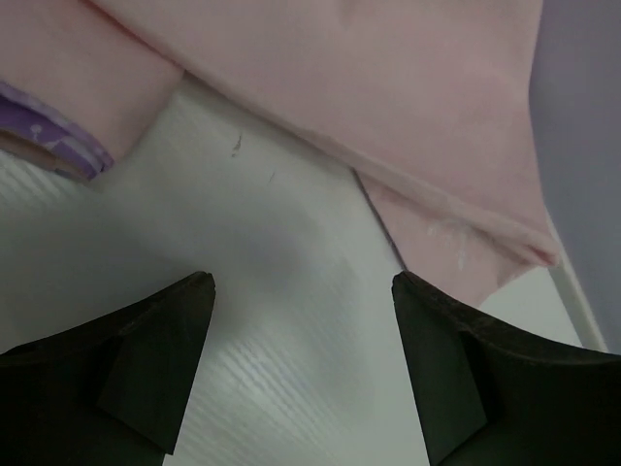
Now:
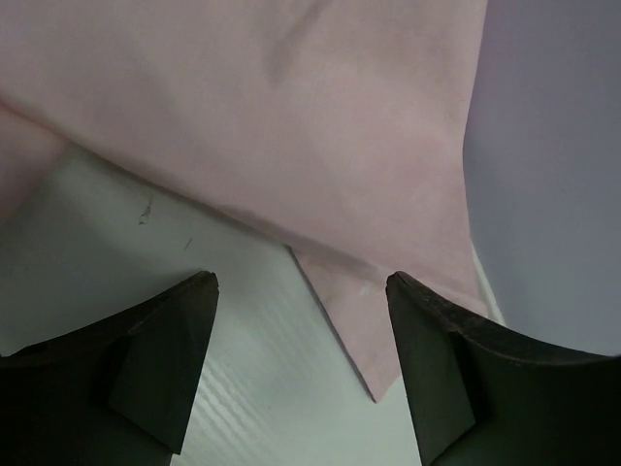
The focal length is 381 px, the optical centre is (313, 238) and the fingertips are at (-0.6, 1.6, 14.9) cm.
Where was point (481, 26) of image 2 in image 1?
out of view
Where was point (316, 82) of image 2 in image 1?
[383, 22]
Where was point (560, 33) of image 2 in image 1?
out of view
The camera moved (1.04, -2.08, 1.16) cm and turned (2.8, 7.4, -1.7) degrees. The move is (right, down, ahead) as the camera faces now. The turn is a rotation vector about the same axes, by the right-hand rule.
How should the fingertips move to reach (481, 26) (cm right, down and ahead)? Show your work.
Match in image 1: out of view, so can't triangulate
Depth by eye: about 18.6 cm
Right of the camera: about 8.3 cm
Down from the camera: about -10.5 cm
Offset = (right, down, depth) - fingertips = (8.3, -10.5, 18.6) - (-0.6, 1.6, 14.9) = (8.9, -12.1, 3.7) cm
Between the fingers? no
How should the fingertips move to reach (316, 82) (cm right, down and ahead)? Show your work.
Match in image 1: (383, 22)
Lens distortion: small
With the camera's turn undone = (383, 22) rotated by (-2.8, -7.4, 1.7) degrees = (338, 50)
Disparity in y = 50 - 82 = -32 px
Pixels from centre = 50 - 238 = -188 px
Depth = (focal length * move down - pixels from centre * move ahead) / disparity = (381 * (-2.08) - (-188) * 1.16) / (-32) = (-792.48 - (-218.08)) / (-32) = -574.4 / (-32) = 17.9 cm
Right of the camera = (x - centre x) * depth / focal length = (316 - 313) * 17.9 / 381 = 0.1 cm
Down from the camera = (y - centre y) * depth / focal length = (82 - 238) * 17.9 / 381 = -7.3 cm
Offset = (right, down, depth) - fingertips = (0.1, -7.3, 17.9) - (-0.6, 1.6, 14.9) = (0.7, -8.9, 3.0) cm
Between the fingers? no
